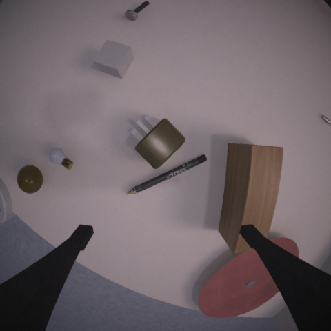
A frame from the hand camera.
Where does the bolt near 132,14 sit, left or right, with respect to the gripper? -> Left.
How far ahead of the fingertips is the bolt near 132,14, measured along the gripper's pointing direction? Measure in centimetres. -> Roughly 9.5 centimetres.
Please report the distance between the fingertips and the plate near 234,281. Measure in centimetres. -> Roughly 24.7 centimetres.
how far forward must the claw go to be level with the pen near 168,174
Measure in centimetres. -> Roughly 9.4 centimetres.
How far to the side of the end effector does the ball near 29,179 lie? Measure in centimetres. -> 17.0 centimetres left.
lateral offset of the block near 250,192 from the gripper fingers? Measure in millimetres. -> 86 millimetres right.
